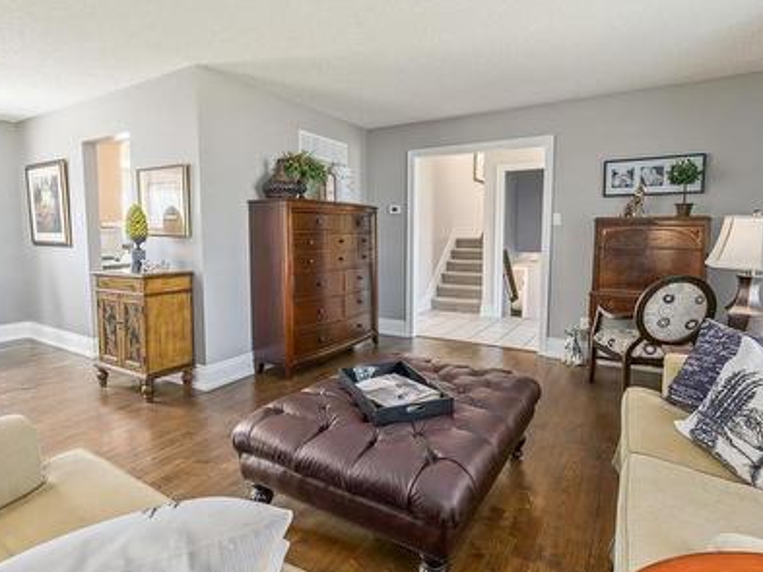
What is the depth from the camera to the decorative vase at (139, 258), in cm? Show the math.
Opposite edges: (137, 238), (137, 273)
True size across the view ≈ 26.9 cm
Size in the image = 273 - 238 = 35 px
Focal length ≈ 420 px
Depth = focal length * true size / size in the image = 420 * 26.9 / 35 = 322.8 cm
